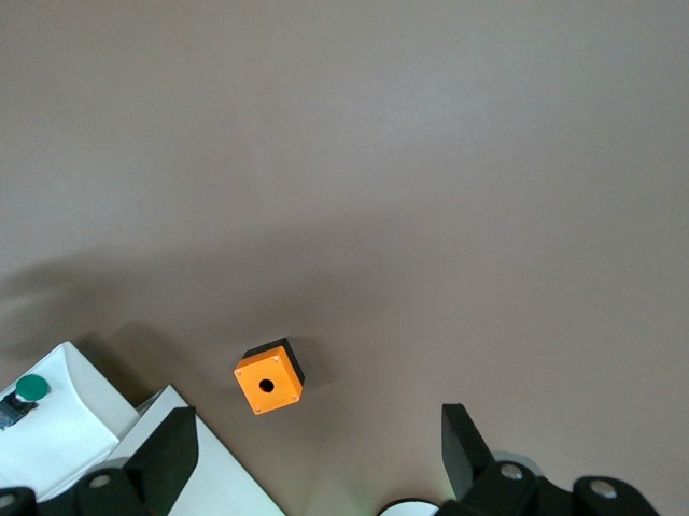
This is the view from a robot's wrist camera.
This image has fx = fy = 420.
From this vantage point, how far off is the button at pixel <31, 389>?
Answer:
0.559 m.
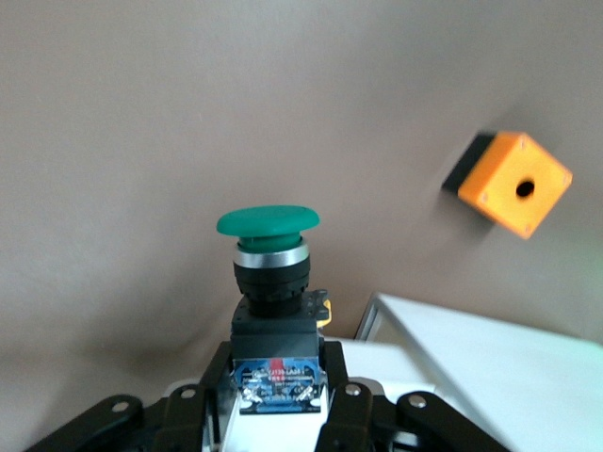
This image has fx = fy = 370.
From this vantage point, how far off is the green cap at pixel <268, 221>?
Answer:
0.134 m.
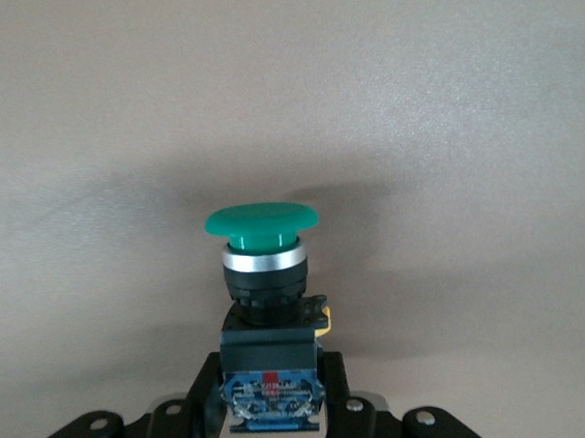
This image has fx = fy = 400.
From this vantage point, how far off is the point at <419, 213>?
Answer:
0.161 m.
